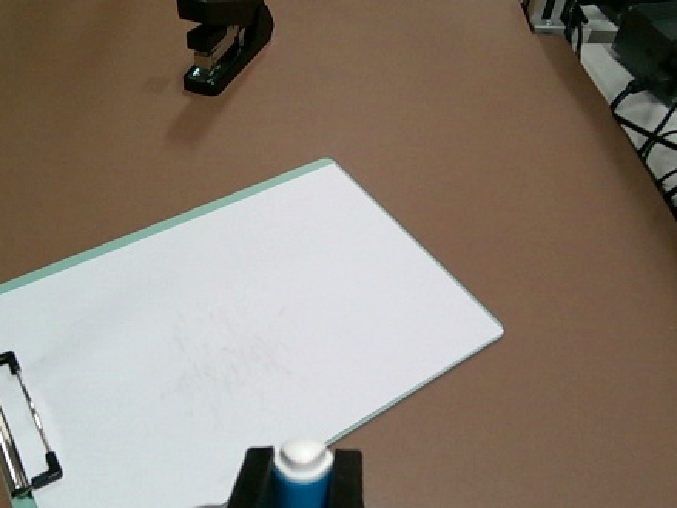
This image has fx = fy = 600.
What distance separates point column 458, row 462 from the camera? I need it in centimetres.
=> 35 cm
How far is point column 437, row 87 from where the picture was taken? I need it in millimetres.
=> 619 mm
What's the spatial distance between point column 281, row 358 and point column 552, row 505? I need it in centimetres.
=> 18 cm
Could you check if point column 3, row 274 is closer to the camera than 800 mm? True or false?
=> true
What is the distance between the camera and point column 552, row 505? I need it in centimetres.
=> 33 cm
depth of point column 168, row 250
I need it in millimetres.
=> 445 mm
